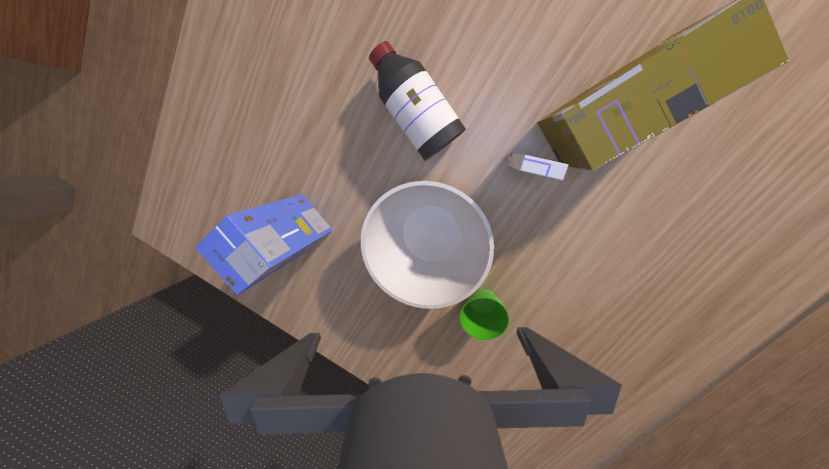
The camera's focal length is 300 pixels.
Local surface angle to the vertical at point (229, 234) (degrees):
90
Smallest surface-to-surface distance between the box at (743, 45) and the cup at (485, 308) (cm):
18.2
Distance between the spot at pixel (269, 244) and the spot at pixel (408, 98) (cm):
22.2
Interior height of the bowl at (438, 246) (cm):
6.2
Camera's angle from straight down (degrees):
19
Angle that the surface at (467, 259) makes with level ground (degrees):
55
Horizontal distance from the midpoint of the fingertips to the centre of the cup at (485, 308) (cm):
13.1
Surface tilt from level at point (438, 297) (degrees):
70
